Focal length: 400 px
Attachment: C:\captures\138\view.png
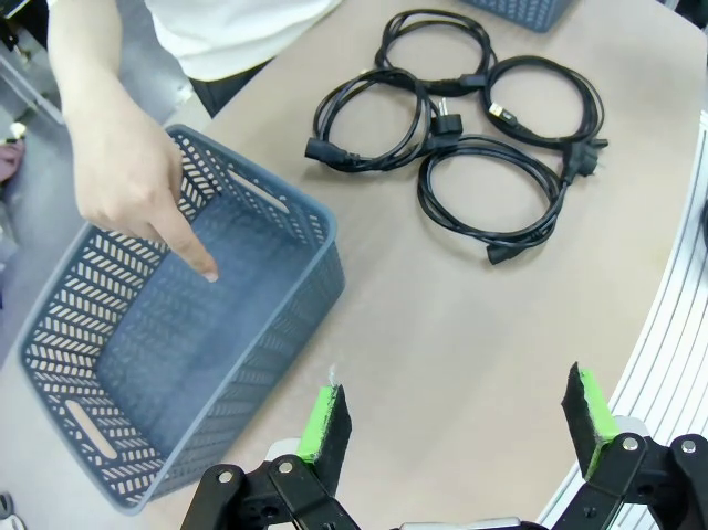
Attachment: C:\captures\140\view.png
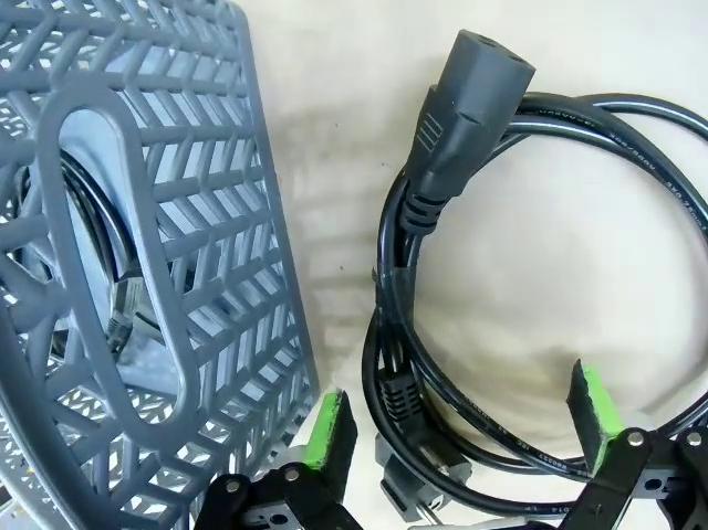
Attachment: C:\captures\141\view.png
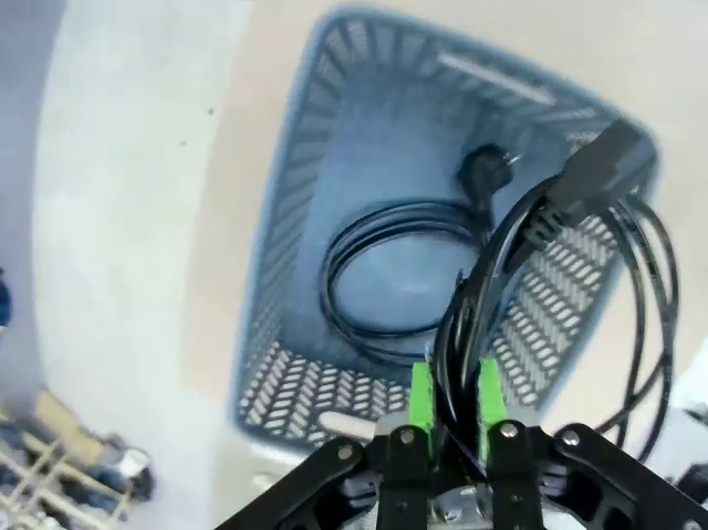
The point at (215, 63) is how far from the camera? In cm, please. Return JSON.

{"estimate_cm": 30.5}

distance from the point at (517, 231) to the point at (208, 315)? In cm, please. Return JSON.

{"estimate_cm": 34.0}

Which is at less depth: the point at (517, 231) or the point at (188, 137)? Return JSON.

{"estimate": "point at (517, 231)"}

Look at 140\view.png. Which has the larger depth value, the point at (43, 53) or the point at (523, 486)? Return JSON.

{"estimate": "point at (523, 486)"}

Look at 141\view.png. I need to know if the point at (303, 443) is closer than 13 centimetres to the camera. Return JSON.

{"estimate": false}

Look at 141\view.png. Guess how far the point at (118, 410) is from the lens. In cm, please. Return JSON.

{"estimate_cm": 45.1}

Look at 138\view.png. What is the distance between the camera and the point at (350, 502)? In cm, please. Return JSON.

{"estimate_cm": 33.7}

